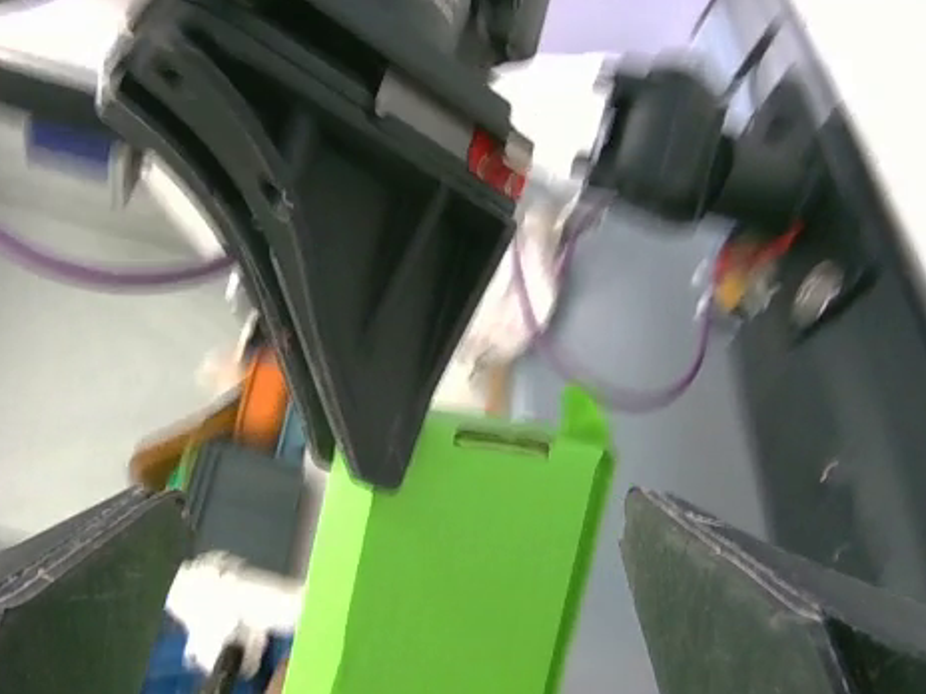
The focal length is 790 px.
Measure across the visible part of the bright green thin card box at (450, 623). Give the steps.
True span ≈ 8.2 cm
Opposite edges: (309, 590), (565, 651)
Span in pixels = √((565 − 309)² + (651 − 590)²) = 263 px
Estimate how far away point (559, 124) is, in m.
0.45
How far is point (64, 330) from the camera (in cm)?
260.8
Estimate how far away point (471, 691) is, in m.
0.23
